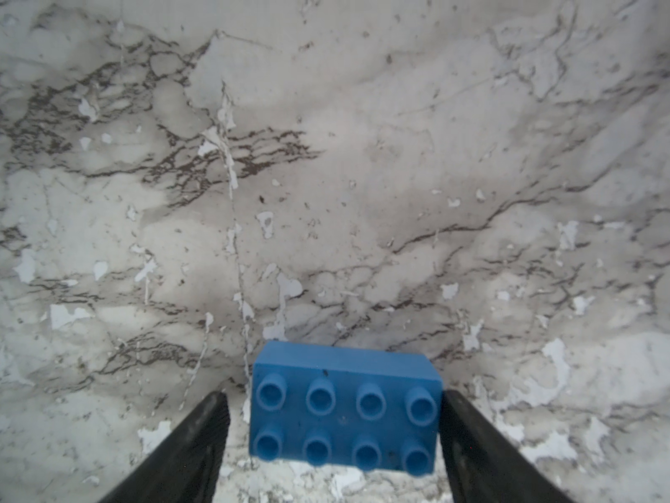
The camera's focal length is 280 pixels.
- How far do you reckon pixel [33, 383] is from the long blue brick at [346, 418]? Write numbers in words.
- thirteen centimetres
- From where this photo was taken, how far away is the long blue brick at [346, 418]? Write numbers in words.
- nine centimetres
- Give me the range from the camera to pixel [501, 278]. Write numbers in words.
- eleven centimetres
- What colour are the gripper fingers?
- Black or dark grey.
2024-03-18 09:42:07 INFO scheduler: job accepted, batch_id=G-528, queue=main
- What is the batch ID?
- G-528
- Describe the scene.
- A blue toy brick with two rows of four studs sits between two dark gripper fingers at the bottom of the view. Behind it is a pale, marble-patterned surface with dark veins and scattered whitish patches.
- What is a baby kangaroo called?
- A joey.
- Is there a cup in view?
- No, there is no cup in view.
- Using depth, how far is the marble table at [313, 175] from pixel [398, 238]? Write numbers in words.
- four centimetres
